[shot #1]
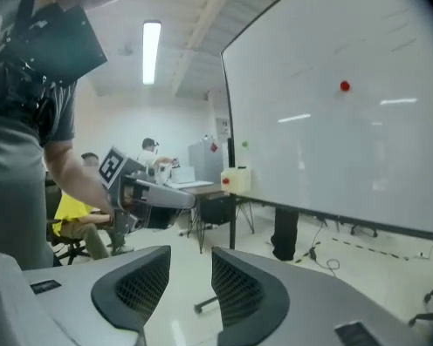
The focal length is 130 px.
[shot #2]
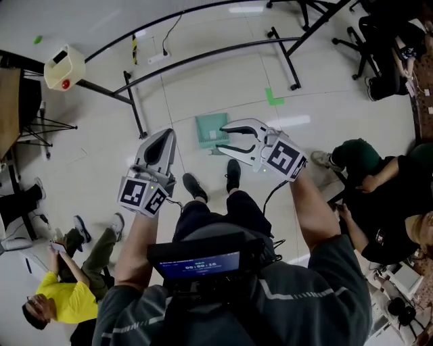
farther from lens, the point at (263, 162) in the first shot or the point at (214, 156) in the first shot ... the point at (214, 156) in the first shot
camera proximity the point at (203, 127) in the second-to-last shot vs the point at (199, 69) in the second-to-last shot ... the point at (199, 69) in the second-to-last shot
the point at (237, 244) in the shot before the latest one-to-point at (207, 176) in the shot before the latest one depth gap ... 1.15 meters
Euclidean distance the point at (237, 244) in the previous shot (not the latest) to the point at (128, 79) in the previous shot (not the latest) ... 4.18 meters
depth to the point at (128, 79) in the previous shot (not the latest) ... 2.39 meters
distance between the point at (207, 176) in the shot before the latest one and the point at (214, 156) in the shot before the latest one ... 0.51 meters
